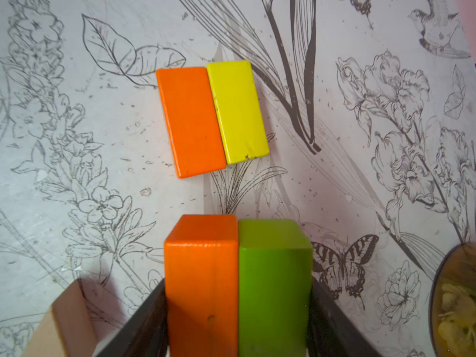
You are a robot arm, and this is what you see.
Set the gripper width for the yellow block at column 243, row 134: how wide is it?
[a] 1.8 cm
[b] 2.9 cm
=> [b]
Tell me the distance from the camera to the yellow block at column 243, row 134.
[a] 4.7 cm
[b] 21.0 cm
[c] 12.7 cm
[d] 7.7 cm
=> [c]
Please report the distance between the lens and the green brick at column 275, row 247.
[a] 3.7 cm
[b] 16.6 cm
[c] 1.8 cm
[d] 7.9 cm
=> [d]
